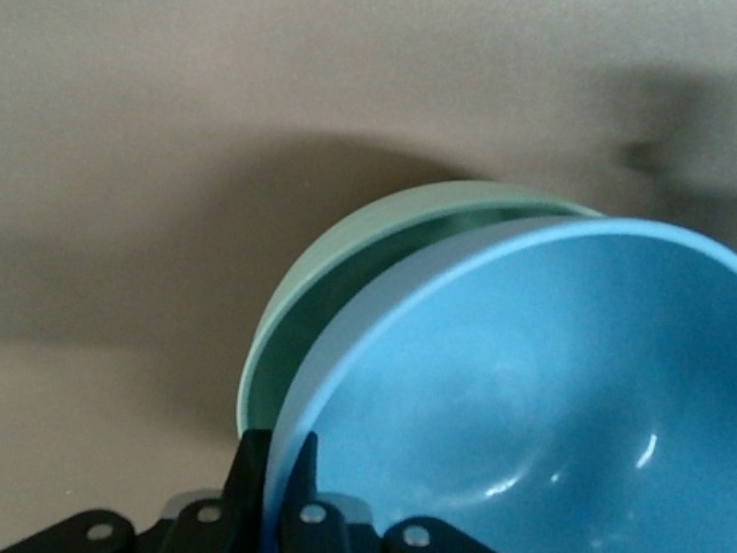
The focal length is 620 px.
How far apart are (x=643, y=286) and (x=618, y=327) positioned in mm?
16

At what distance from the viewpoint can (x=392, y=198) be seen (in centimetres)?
18.7

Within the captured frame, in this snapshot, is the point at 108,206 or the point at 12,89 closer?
the point at 12,89

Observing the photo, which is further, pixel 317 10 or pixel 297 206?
pixel 297 206

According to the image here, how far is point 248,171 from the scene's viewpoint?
19.3 centimetres

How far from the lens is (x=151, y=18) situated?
16.5cm

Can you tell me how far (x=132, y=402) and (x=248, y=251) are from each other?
0.079 metres

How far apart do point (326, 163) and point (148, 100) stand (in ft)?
0.187

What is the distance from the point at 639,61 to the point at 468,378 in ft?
0.362

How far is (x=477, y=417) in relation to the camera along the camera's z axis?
0.197 m

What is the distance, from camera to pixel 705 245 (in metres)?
0.138

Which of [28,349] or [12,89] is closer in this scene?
[12,89]

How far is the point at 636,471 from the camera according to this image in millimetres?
191

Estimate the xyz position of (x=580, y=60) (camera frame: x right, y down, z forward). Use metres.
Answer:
(0.064, -0.066, 0.192)

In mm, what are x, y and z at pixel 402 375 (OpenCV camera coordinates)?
(9, 28, 183)

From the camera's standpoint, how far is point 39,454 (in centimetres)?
23.7

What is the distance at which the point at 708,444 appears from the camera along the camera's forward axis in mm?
178
